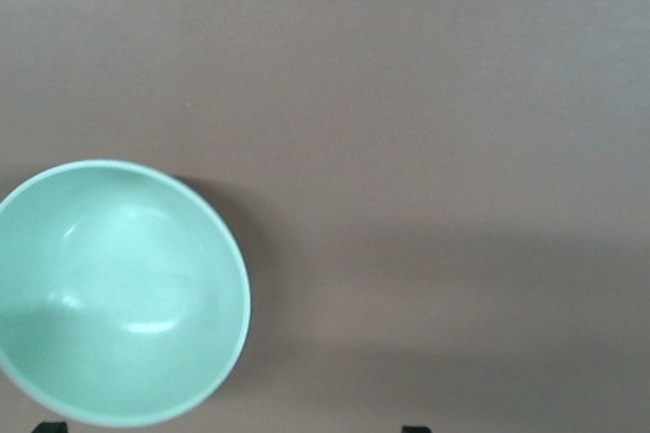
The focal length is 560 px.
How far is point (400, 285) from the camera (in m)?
0.316
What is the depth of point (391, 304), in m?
0.319
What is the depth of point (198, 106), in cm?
29.8
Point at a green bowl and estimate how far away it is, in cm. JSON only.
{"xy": [109, 288], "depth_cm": 32.0}
